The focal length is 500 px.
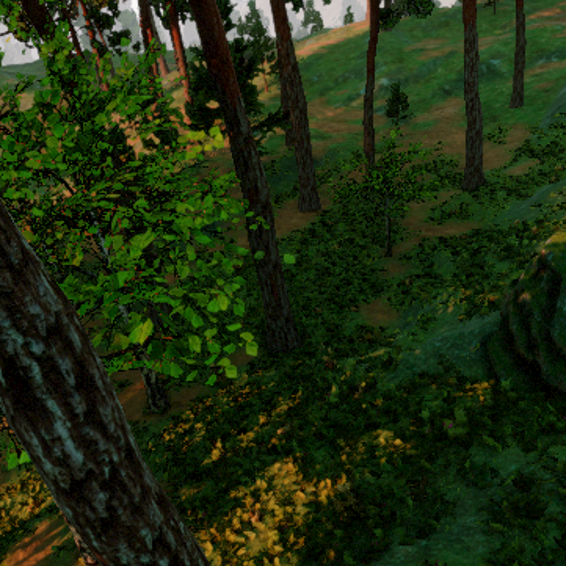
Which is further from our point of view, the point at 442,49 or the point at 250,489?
the point at 442,49

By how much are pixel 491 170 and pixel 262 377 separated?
2086cm

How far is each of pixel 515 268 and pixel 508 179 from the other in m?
11.1

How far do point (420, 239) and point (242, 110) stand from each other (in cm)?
1258

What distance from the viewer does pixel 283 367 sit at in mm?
17037

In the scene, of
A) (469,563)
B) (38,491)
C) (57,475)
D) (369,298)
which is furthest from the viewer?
(369,298)

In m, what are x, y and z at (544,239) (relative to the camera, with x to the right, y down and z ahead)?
(8.97, -1.39, 18.46)

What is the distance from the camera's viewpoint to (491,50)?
156ft

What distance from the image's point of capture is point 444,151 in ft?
116

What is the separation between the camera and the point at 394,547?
8.82m

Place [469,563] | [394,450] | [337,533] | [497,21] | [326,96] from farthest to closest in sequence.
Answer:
1. [497,21]
2. [326,96]
3. [394,450]
4. [337,533]
5. [469,563]

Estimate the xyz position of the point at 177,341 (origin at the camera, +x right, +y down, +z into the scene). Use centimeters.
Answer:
(-123, 69, 567)

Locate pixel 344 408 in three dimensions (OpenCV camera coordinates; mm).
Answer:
(1569, 3351, 13100)

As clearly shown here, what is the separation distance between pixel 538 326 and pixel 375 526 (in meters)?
5.58

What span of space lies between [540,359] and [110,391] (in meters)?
9.88

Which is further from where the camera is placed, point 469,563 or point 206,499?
point 206,499

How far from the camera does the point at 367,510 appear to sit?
9.74 meters

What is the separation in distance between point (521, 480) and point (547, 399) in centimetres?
259

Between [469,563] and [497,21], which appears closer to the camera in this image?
[469,563]

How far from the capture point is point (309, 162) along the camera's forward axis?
2960cm

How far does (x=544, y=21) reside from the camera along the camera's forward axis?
5285 cm

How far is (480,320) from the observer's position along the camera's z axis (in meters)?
14.0

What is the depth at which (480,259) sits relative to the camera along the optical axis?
20.1 meters
